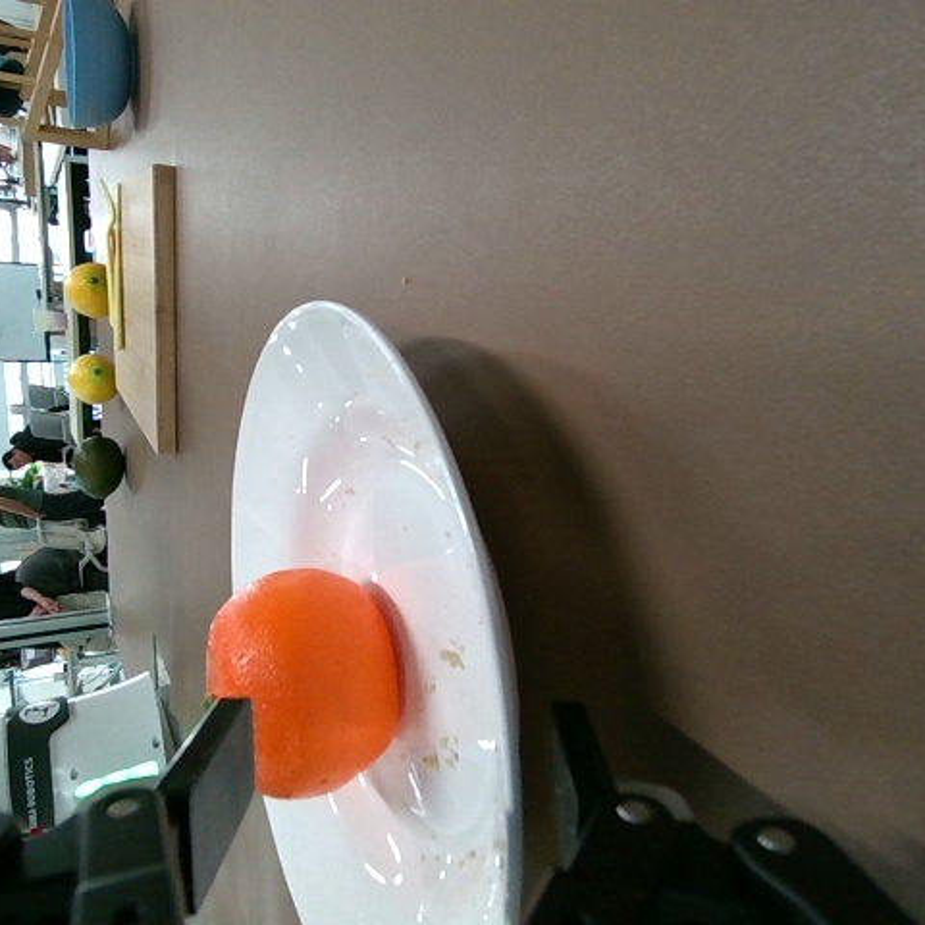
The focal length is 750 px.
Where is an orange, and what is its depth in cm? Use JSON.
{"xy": [299, 644], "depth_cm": 22.9}
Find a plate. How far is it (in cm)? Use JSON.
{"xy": [345, 480], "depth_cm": 27.2}
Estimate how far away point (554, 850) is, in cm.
19.1
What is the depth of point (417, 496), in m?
0.230
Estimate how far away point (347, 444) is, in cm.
26.1
